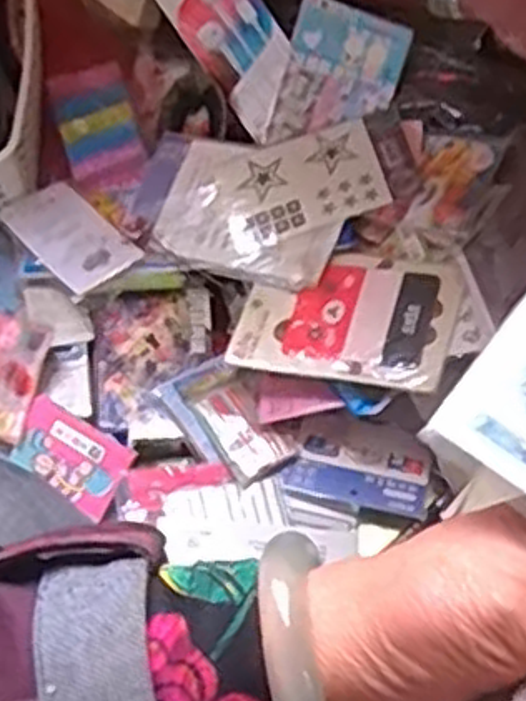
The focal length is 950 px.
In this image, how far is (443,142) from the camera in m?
0.858

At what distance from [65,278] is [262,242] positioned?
0.172 metres

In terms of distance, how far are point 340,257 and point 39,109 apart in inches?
13.46

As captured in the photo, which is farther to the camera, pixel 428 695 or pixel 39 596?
pixel 39 596

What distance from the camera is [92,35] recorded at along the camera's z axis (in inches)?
40.32

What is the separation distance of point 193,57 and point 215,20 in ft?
0.124

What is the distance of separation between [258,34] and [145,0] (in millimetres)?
132

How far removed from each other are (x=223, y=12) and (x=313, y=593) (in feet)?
2.501

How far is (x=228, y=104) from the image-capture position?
91.8cm

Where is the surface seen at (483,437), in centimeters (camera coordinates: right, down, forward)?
(5.6, 2.2, 23.8)

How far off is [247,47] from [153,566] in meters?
0.723

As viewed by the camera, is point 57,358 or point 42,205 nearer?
point 57,358

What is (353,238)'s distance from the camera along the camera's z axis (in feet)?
2.736

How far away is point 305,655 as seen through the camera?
24.2 cm

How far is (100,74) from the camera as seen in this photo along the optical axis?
1.015 metres

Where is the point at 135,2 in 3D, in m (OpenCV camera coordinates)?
(-0.113, -0.317, 0.994)

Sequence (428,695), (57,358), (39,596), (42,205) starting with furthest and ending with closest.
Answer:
(42,205) > (57,358) > (39,596) > (428,695)

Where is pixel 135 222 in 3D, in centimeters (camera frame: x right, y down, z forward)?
(-10.8, -10.7, 89.8)

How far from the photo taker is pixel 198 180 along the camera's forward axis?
0.900 m

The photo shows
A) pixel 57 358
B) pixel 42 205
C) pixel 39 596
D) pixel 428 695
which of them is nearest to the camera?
pixel 428 695

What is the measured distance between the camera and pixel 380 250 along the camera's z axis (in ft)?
2.724

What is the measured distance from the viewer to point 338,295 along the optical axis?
0.812 metres

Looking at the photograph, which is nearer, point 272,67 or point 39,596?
point 39,596
